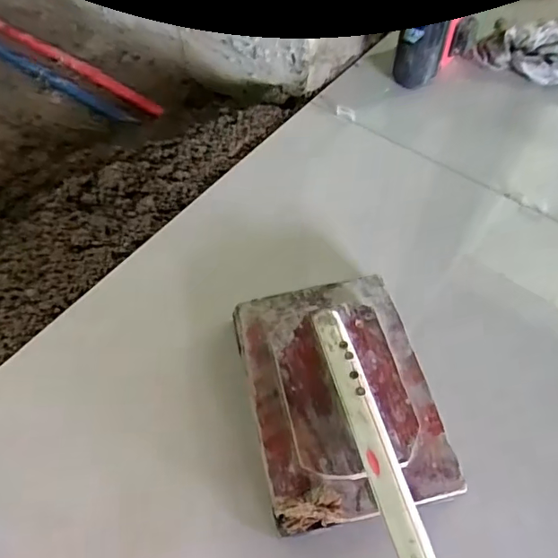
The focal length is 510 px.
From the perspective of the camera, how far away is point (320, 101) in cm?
72.6

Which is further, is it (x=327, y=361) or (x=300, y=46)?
(x=300, y=46)

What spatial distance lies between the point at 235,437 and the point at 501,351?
0.912 feet

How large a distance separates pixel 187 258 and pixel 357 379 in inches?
10.20

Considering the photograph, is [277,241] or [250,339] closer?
[250,339]

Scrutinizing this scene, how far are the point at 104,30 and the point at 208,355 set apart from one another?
2.441 feet

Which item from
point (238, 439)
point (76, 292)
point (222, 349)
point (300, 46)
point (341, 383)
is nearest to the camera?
point (341, 383)

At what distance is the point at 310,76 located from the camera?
2.356ft

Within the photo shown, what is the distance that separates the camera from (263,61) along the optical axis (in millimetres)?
724

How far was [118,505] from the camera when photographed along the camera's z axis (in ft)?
1.424

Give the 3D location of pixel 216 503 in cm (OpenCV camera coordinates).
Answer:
(-5.4, 19.6, 43.5)

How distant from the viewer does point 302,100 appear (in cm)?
74.2

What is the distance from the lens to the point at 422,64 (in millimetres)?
703

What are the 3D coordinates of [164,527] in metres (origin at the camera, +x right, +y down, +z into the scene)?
(-0.098, 0.213, 0.427)

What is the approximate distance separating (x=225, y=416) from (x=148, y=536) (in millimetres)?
118

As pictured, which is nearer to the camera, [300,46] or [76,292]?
[76,292]

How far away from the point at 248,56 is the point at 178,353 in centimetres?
45.6

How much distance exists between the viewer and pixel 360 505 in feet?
1.309

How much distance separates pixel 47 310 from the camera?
55.2 centimetres

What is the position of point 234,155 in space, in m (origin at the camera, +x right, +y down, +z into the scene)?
(-0.059, -0.165, 0.686)

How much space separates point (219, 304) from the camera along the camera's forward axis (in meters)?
0.549

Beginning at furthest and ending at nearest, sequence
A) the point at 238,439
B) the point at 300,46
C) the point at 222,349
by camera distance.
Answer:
1. the point at 300,46
2. the point at 222,349
3. the point at 238,439

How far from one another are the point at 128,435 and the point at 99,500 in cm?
5.8
